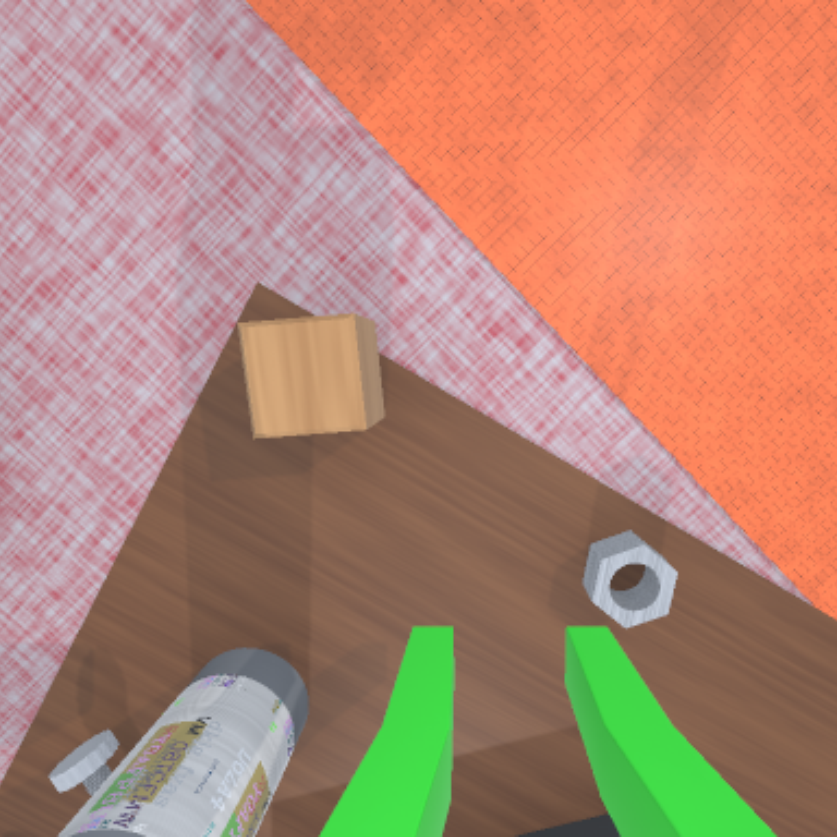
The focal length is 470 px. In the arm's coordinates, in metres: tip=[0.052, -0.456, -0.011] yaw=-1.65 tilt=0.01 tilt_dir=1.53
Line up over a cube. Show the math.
Cube: at (312, 375)
Where the gripper would land: (494, 543)
Gap right in the picture ≈ -0.052 m
Gap up in the picture ≈ 0.060 m
Picture right, in the arm's axes = (cos(yaw), sin(yaw)) = (cos(-1.65), sin(-1.65)) = (-0.079, -0.997)
Picture up, in the arm's axes = (-sin(yaw), cos(yaw)) = (0.997, -0.079)
Move = gap right * picture right + gap up * picture up = -0.052 * (-0.079, -0.997) + 0.060 * (0.997, -0.079) = (0.064, 0.047) m
Target = tip + move = (0.052, -0.456) + (0.064, 0.047) = (0.116, -0.409) m
Length of the move = sqrt(0.064^2 + 0.047^2) = 0.079 m
Lined up before the move (within 0.02 m)? 0.079 >= 0.02, so no
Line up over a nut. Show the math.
Nut: at (637, 598)
Where the gripper would land: (494, 543)
Gap right in the picture ≈ 0.050 m
Gap up in the picture ≈ -0.017 m
Picture right, in the arm's axes = (cos(yaw), sin(yaw)) = (cos(-1.65), sin(-1.65)) = (-0.079, -0.997)
Picture up, in the arm's axes = (-sin(yaw), cos(yaw)) = (0.997, -0.079)
Move = gap right * picture right + gap up * picture up = 0.050 * (-0.079, -0.997) + (-0.017) * (0.997, -0.079) = (-0.021, -0.049) m
Target = tip + move = (0.052, -0.456) + (-0.021, -0.049) = (0.031, -0.505) m
Length of the move = sqrt((-0.021)^2 + (-0.049)^2) = 0.053 m
Lined up before the move (within 0.02 m)? 0.053 >= 0.02, so no
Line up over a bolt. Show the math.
Bolt: at (86, 763)
Where the gripper would land: (494, 543)
Gap right in the picture ≈ -0.143 m
Gap up in the picture ≈ -0.075 m
Picture right, in the arm's axes = (cos(yaw), sin(yaw)) = (cos(-1.65), sin(-1.65)) = (-0.079, -0.997)
Picture up, in the arm's axes = (-sin(yaw), cos(yaw)) = (0.997, -0.079)
Move = gap right * picture right + gap up * picture up = -0.143 * (-0.079, -0.997) + (-0.075) * (0.997, -0.079) = (-0.063, 0.148) m
Target = tip + move = (0.052, -0.456) + (-0.063, 0.148) = (-0.011, -0.308) m
Length of the move = sqrt((-0.063)^2 + 0.148^2) = 0.161 m
Lined up before the move (within 0.02 m)? 0.161 >= 0.02, so no
